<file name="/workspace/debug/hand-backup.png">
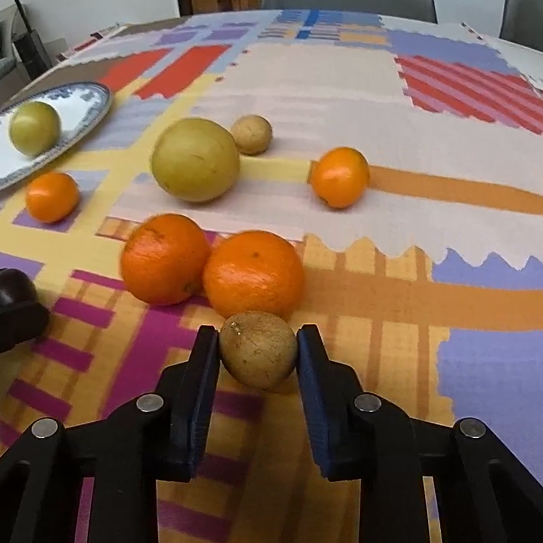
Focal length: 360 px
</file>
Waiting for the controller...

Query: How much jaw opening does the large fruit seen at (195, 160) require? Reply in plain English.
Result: The large fruit seen at (195, 160) has a width of 0.05 meters.
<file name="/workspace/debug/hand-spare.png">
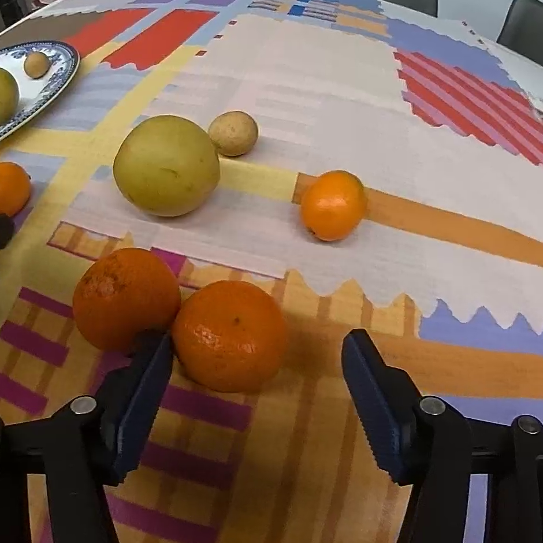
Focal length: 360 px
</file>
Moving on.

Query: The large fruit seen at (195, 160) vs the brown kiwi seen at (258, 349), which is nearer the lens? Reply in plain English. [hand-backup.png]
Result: Of the brown kiwi seen at (258, 349) and the large fruit seen at (195, 160), the one nearer the lens is the brown kiwi.
